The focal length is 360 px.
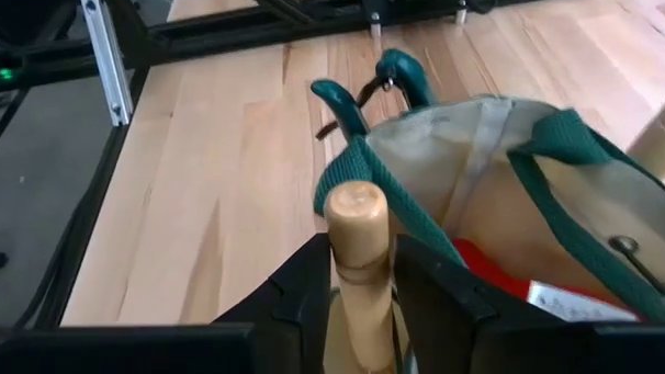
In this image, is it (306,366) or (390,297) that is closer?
(306,366)

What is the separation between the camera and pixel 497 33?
42.1 cm

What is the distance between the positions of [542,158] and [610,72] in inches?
11.71

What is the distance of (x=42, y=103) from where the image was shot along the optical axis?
1966mm

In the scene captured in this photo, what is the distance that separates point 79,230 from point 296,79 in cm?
27.6

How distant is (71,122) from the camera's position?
1.82 metres

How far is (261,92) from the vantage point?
0.42 metres

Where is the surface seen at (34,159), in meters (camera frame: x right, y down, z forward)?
(-1.432, -0.132, 1.695)

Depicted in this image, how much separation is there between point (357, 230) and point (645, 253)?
0.12 m

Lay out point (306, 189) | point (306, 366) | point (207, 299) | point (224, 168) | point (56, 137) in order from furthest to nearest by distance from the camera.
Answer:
point (56, 137) → point (224, 168) → point (306, 189) → point (207, 299) → point (306, 366)

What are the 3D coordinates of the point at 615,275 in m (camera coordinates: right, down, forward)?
(0.110, 0.035, 0.137)

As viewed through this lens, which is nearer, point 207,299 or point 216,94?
point 207,299

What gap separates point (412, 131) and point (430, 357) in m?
0.11

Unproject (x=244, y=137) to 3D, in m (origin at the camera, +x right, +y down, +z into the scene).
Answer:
(-0.094, -0.053, 0.380)

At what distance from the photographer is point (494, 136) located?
17.0 cm

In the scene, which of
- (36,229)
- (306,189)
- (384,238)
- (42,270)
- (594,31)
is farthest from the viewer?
(36,229)

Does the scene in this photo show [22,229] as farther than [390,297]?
Yes

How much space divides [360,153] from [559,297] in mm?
98

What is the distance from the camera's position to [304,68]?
43.3 cm

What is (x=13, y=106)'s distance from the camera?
6.493ft

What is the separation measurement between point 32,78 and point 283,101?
1.241ft

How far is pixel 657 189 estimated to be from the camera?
0.13 meters

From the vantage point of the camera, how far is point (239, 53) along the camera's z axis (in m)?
0.47
